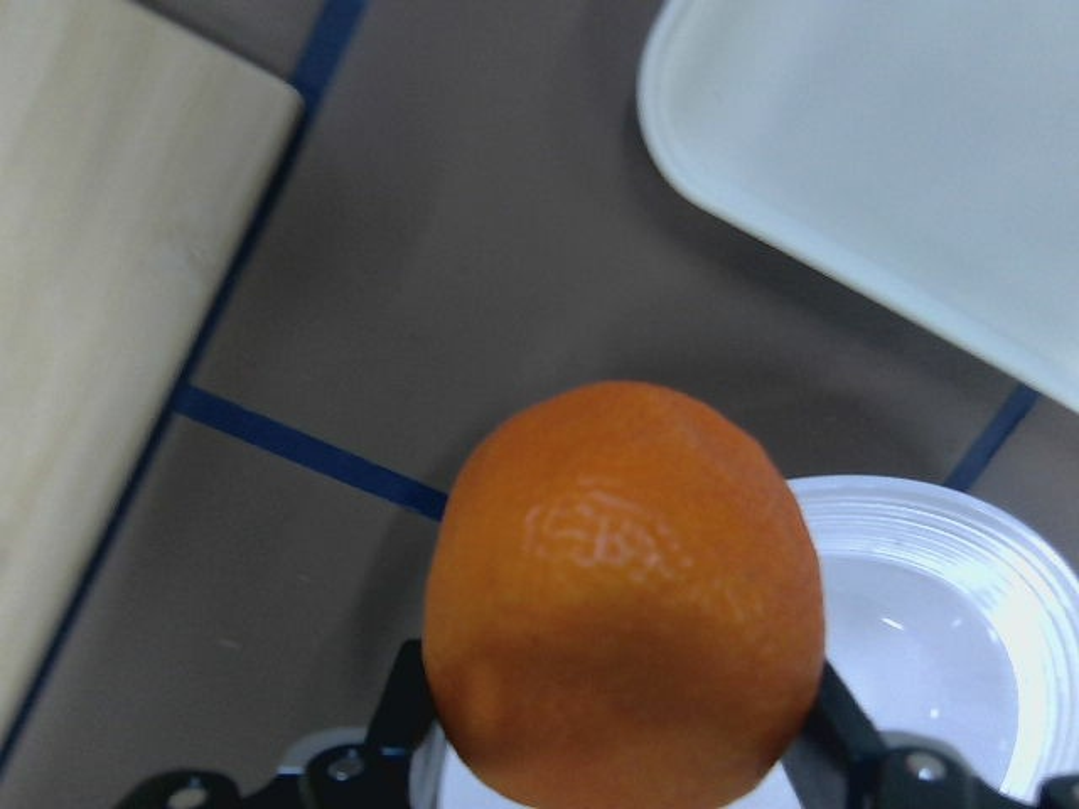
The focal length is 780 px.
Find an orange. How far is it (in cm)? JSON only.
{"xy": [624, 614], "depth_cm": 10.8}
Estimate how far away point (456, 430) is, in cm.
23.3
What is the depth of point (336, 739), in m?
0.26
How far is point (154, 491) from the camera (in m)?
0.23
